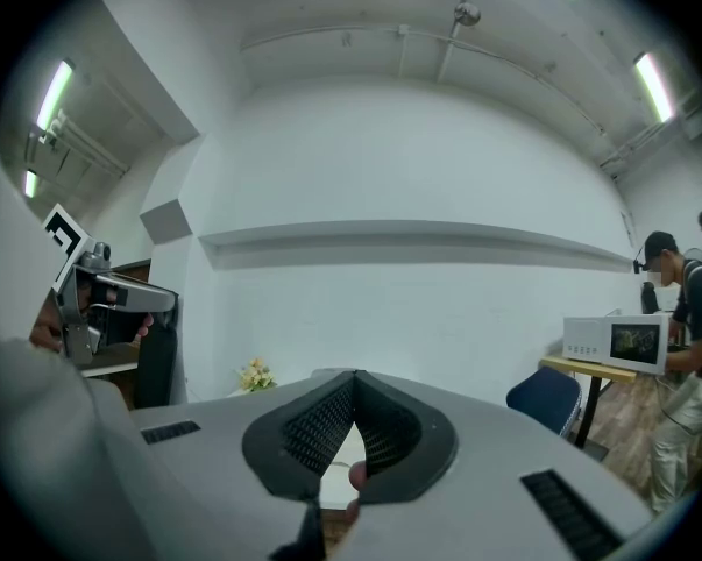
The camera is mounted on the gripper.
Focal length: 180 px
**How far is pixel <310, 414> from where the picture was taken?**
The camera is 0.07 m from pixel <310, 414>.

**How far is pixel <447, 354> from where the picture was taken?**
The camera is 0.76 m from pixel <447, 354>.

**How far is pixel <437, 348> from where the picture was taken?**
The camera is 0.76 m from pixel <437, 348>.

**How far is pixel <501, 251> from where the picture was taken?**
The camera is 0.83 m from pixel <501, 251>.

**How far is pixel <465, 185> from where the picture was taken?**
The camera is 0.74 m from pixel <465, 185>.

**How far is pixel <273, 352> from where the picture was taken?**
The camera is 0.79 m from pixel <273, 352>.

